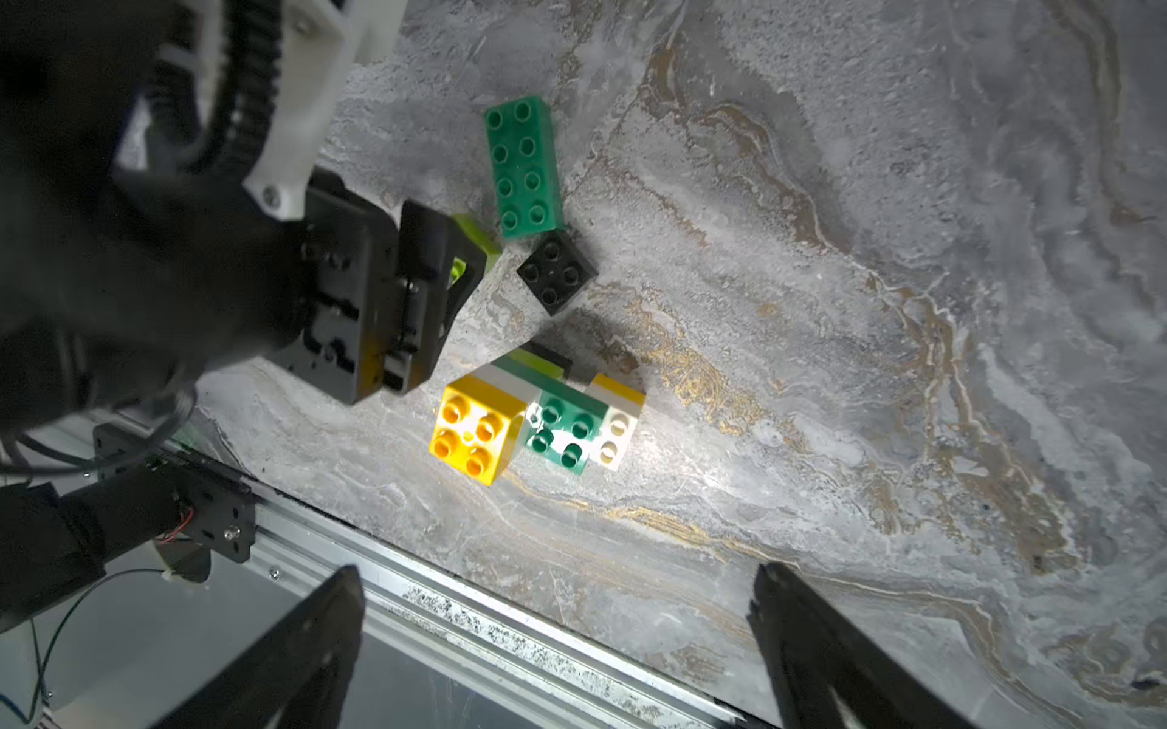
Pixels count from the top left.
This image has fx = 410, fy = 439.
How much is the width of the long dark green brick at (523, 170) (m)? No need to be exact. I'd put it at 0.04 meters.
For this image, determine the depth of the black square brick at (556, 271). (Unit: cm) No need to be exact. Maybe 23 centimeters.
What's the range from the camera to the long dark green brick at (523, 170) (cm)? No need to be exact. Depth: 22 centimeters.
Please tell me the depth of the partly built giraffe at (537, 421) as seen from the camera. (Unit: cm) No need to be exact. About 20 centimeters from the camera.
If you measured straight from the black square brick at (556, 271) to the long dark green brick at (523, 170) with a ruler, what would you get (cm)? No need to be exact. Around 5 centimeters, point to point.
